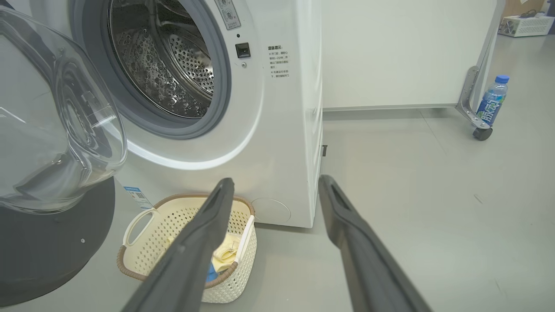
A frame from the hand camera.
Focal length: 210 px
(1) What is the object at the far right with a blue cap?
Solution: It is a clear plastic bottle with a blue label.
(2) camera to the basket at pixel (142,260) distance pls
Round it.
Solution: 0.50 meters
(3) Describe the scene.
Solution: A white front-loading washing machine stands on a pale grey floor, with a cream basket holding some yellow and blue cloth in front of it. A bottle with a blue cap is near a wheeled stand or panel on the right. Two dark gripper fingers reach in from the bottom of the view.
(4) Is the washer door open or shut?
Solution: Wide open
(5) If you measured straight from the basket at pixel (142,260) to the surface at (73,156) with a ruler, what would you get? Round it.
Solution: 0.33 meters
